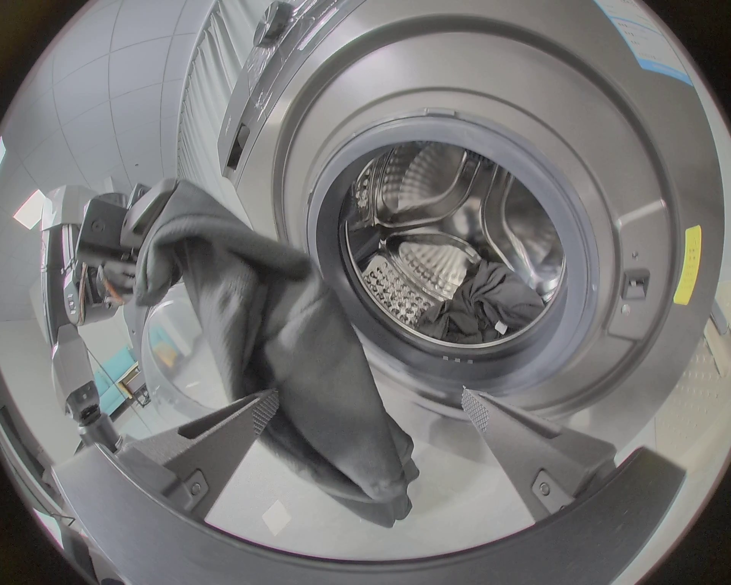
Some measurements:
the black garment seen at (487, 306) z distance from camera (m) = 0.348
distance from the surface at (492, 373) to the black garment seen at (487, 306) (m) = 0.177
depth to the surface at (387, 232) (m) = 0.535
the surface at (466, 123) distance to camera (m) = 0.091
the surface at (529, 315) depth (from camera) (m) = 0.288
